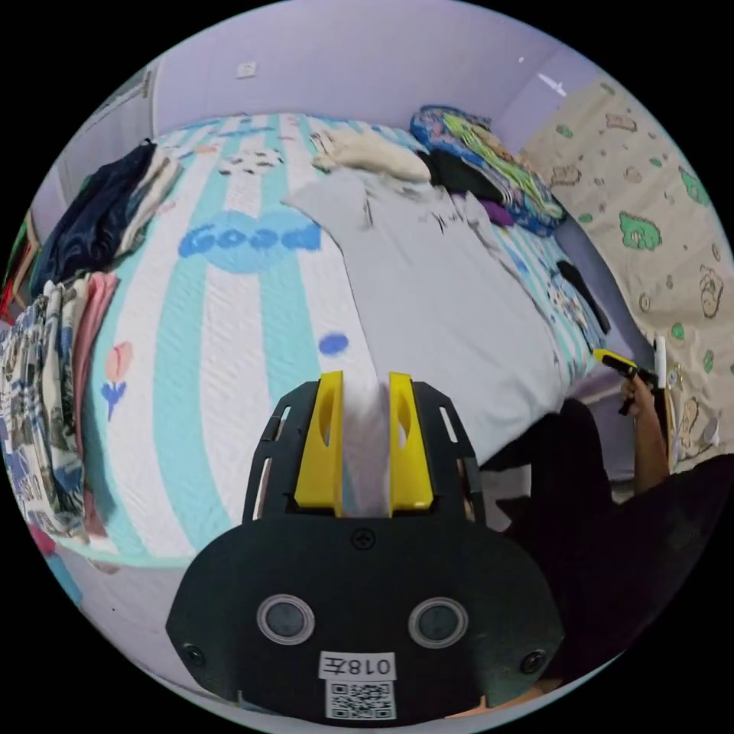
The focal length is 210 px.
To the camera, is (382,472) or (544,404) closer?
(382,472)

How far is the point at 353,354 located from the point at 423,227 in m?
0.461

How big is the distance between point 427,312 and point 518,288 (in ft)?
1.485

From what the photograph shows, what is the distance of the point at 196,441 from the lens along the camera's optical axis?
0.759ft

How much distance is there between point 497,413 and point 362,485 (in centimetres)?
31.1

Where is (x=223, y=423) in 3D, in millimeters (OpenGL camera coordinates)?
(-202, -69, -252)

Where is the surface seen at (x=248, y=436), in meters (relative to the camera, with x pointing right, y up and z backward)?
(-0.165, -0.086, -0.258)

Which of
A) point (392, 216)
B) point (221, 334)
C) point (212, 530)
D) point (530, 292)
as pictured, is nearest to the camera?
point (212, 530)

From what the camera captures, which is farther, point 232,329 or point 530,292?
point 530,292

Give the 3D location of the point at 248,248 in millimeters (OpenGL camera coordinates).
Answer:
(-242, 251, -346)

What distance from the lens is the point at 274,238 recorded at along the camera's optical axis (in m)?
0.368

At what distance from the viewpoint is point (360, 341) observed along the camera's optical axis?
0.353 metres

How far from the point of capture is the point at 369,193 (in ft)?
1.630

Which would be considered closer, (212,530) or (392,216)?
(212,530)

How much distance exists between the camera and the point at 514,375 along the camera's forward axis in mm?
449

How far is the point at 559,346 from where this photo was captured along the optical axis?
60.0 centimetres

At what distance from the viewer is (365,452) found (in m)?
0.305

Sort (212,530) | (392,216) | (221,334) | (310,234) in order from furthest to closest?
(392,216), (310,234), (221,334), (212,530)

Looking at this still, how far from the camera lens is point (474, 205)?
627 mm

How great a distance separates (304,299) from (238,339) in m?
0.130

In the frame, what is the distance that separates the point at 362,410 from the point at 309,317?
0.569 feet

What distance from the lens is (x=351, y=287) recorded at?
383 mm
